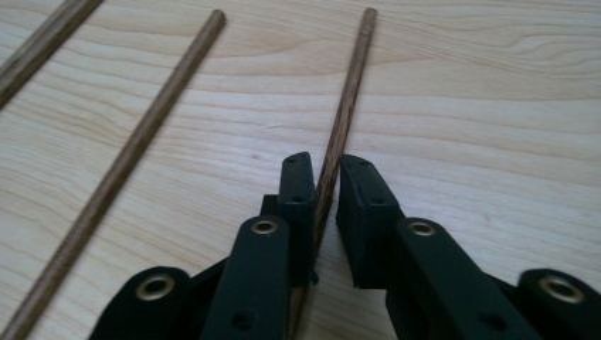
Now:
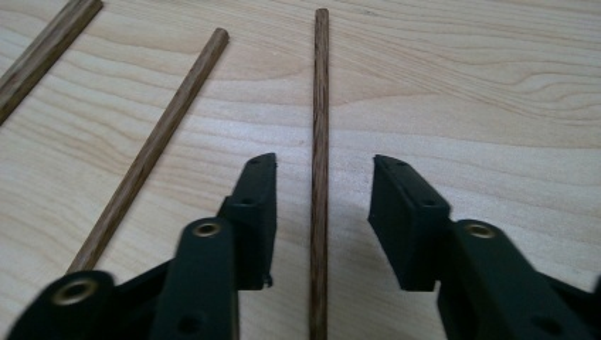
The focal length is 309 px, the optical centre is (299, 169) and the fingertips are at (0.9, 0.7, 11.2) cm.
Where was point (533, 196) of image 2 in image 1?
[535, 145]
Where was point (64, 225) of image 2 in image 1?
[62, 197]
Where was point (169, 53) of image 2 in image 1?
[167, 36]
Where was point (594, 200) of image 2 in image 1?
[597, 147]
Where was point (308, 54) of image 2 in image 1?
[303, 30]
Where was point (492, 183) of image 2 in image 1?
[493, 135]
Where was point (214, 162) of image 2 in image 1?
[213, 130]
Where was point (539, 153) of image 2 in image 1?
[538, 106]
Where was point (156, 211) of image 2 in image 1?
[155, 179]
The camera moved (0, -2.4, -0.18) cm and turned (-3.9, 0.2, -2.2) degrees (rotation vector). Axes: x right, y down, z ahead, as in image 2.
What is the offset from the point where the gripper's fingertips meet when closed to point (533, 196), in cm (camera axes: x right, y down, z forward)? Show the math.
Same point in image 1: (535, 145)
Lens distortion: small
Corrected for the turn = (535, 145) rotated by (3.9, -0.2, 2.2) degrees = (536, 133)
Disparity in y = 133 - 196 = -63 px
Pixels from centre = 133 - 169 = -36 px
Depth = (focal length × move down - pixels from centre × move ahead) / disparity = (309 × (-2.4) - (-36) × (-0.18)) / (-63) = (-741.6 - 6.48) / (-63) = -748.08 / (-63) = 11.9 cm
Right of the camera = (x - centre x) × depth / focal length = (533 - 299) × 11.9 / 309 = 9.0 cm
Down from the camera = (y - centre y) × depth / focal length = (196 - 169) × 11.9 / 309 = 1.0 cm
Offset = (right, down, depth) - fingertips = (9.0, 1.0, 11.9) - (0.9, 0.7, 11.2) = (8.1, 0.3, 0.7) cm
Is that point where the fingertips would close? no
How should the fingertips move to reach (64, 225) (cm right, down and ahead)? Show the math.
Same point in image 1: (62, 197)
Lens distortion: small
Corrected for the turn = (62, 197) rotated by (3.9, -0.2, 2.2) degrees = (60, 167)
Disparity in y = 167 - 225 = -58 px
Pixels from centre = 167 - 169 = -2 px
Depth = (focal length × move down - pixels from centre × move ahead) / disparity = (309 × (-2.4) - (-2) × (-0.18)) / (-58) = (-741.6 - 0.36) / (-58) = -741.96 / (-58) = 12.8 cm
Right of the camera ≈ -9.9 cm
Down from the camera ≈ 2.4 cm
Offset = (right, down, depth) - fingertips = (-9.9, 2.4, 12.8) - (0.9, 0.7, 11.2) = (-10.8, 1.7, 1.6) cm
Is that point where the fingertips would close? no
